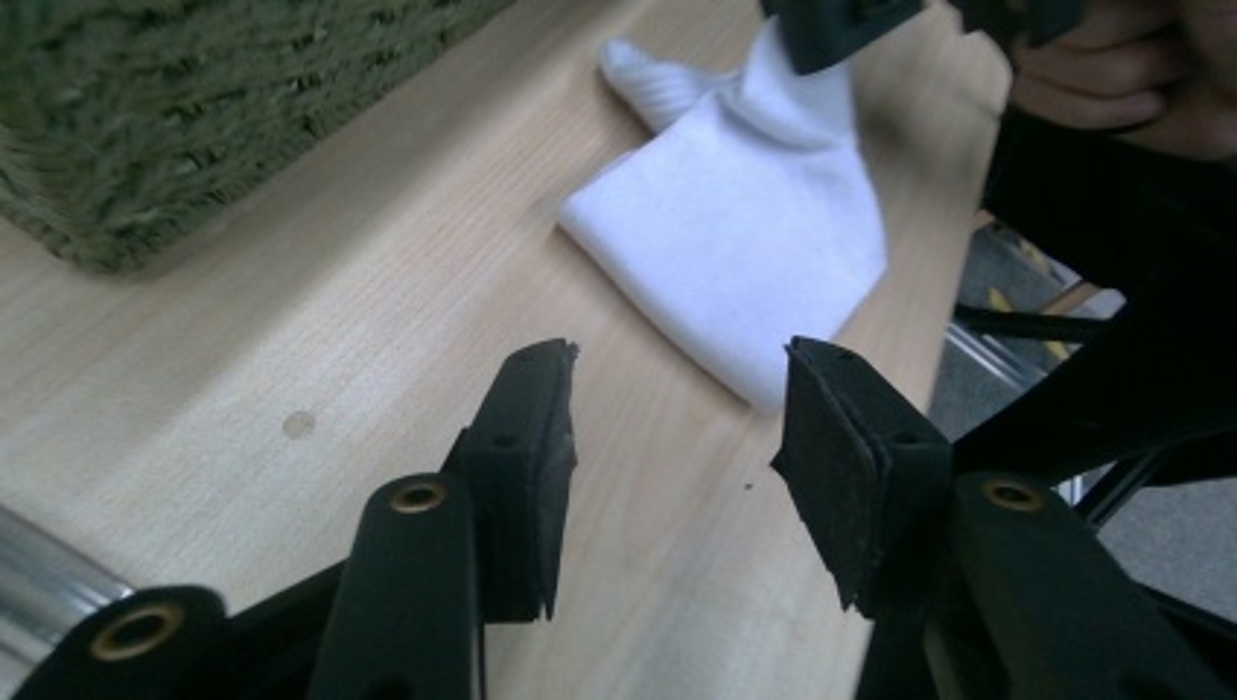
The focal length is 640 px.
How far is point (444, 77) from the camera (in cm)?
19.3
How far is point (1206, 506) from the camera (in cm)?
131.6
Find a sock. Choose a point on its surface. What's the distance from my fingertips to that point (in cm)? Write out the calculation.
Where the fingertips would meet: at (673, 391), depth ≈ 11.4 cm
Sock: at (727, 223), depth ≈ 19.8 cm
Ahead = object depth − fingertip depth = 19.8 − 11.4 = 8.4 cm
Right of the fingertips ≈ 2.4 cm
Down from the fingertips ≈ -4.7 cm
Straight-line distance = √(ahead² + right² + down²) = √(8.4² + 2.4² + (-4.7)²) = 9.9 cm
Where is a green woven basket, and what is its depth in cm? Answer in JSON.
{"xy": [170, 94], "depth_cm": 11.6}
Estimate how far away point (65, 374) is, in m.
0.124
